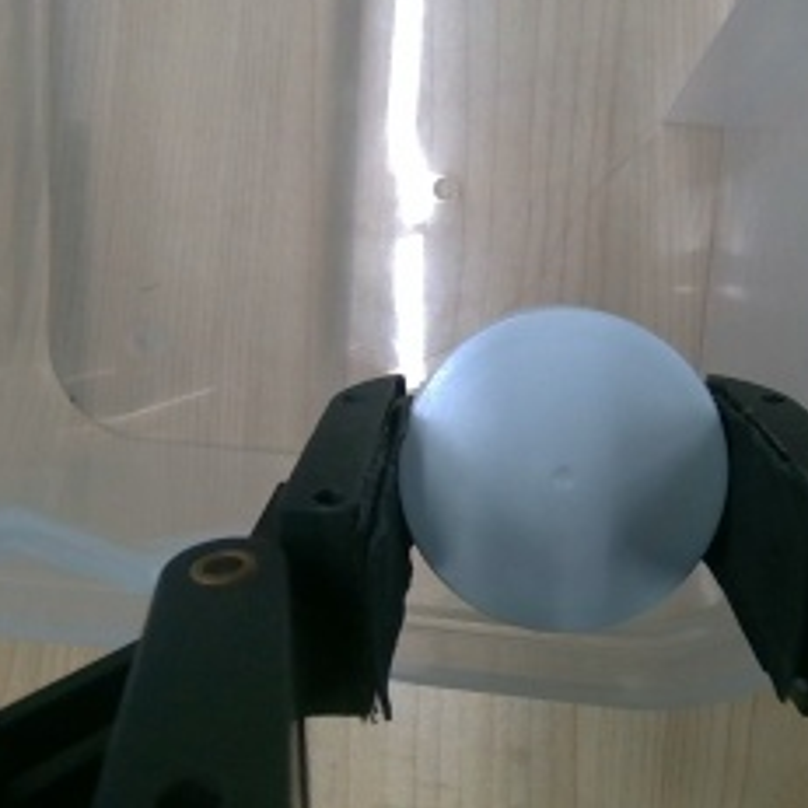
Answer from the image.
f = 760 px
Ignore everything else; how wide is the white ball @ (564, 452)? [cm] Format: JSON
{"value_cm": 3.9}
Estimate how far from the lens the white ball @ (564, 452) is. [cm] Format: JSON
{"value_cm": 9.0}
